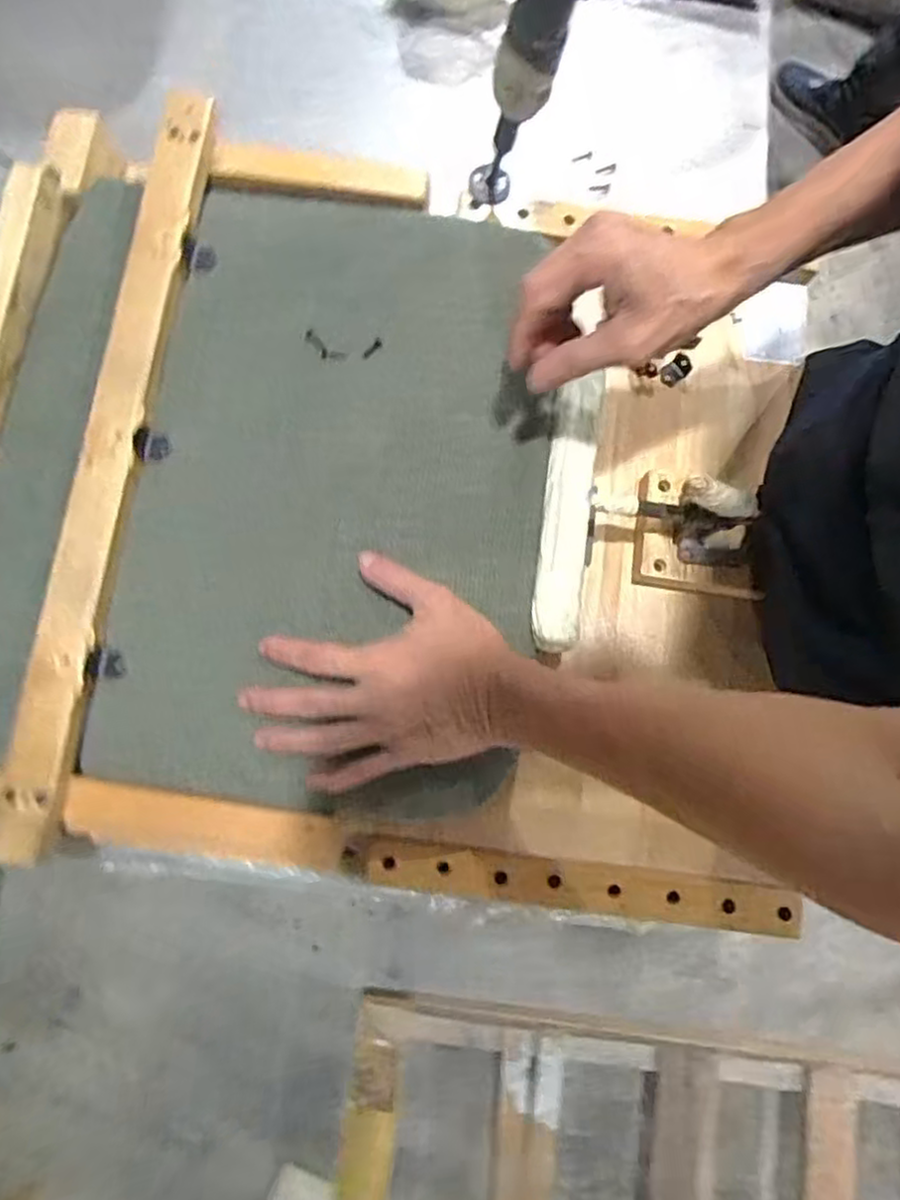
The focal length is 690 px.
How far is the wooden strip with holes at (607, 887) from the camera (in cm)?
47.9
